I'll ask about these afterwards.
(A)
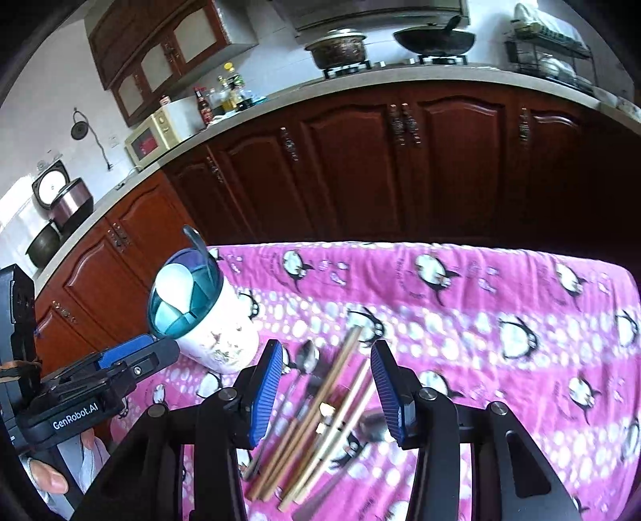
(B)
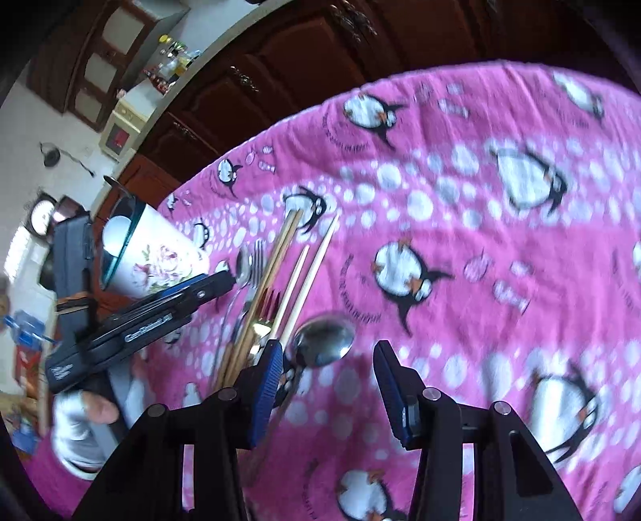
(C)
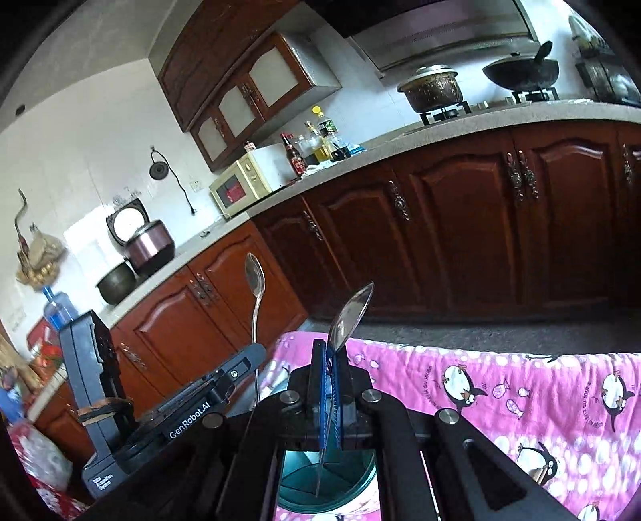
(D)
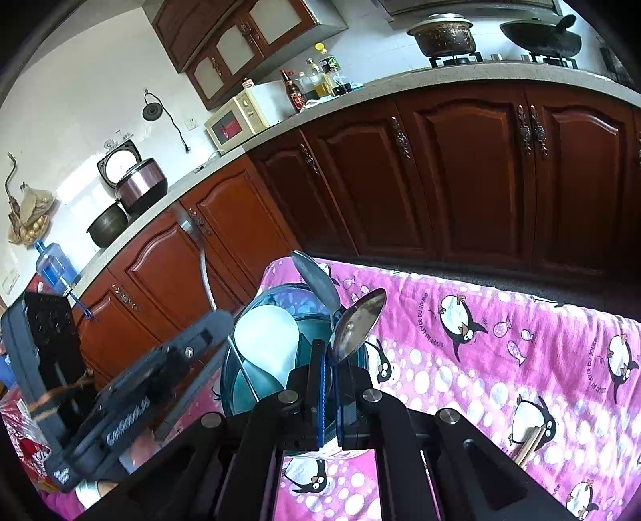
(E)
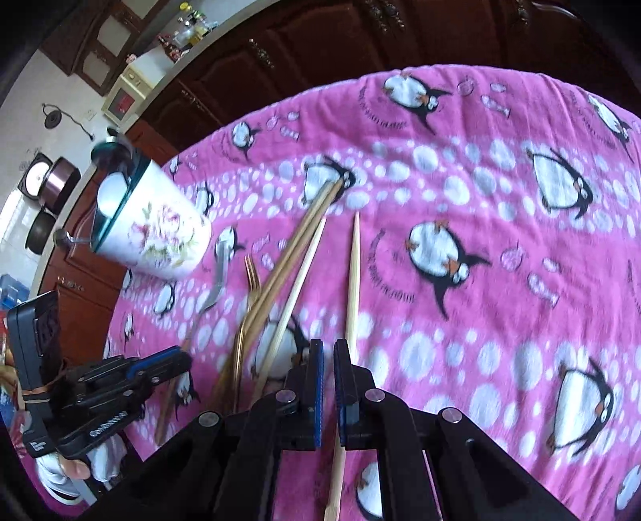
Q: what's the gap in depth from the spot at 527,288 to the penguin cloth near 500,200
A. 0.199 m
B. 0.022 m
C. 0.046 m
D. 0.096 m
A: B
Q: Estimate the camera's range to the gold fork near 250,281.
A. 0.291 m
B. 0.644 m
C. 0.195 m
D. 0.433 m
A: C
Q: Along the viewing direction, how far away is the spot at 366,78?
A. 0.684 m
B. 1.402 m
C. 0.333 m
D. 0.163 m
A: D
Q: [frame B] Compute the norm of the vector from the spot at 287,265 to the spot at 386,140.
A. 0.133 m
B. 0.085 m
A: A
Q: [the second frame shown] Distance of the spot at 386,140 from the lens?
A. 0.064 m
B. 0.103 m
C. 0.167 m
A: C
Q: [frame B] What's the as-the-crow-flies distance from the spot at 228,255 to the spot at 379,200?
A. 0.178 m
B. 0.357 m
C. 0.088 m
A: A
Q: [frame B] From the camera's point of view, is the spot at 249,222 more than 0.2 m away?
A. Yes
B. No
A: A
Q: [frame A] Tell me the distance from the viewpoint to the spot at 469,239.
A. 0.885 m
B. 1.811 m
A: A
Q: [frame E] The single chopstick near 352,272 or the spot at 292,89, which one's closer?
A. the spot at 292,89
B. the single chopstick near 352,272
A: B
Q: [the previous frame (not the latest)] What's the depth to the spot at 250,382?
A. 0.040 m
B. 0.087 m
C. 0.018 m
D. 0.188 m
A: D
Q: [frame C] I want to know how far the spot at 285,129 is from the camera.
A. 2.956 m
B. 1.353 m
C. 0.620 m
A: B
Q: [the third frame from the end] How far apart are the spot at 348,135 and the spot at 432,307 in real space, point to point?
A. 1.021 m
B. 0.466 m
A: A
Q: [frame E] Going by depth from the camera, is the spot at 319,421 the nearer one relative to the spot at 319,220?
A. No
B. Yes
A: B
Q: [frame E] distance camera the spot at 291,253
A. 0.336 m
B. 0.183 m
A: B
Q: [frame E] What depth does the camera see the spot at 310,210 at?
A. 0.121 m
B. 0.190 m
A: B
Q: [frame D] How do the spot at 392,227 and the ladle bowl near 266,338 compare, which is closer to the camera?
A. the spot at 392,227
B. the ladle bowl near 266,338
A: B
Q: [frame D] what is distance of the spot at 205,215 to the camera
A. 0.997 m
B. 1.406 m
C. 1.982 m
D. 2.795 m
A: A
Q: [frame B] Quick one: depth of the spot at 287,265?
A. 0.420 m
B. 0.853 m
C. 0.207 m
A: C
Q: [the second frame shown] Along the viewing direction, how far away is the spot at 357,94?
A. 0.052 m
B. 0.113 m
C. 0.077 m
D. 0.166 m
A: D
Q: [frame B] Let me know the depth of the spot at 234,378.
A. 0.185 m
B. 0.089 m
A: A
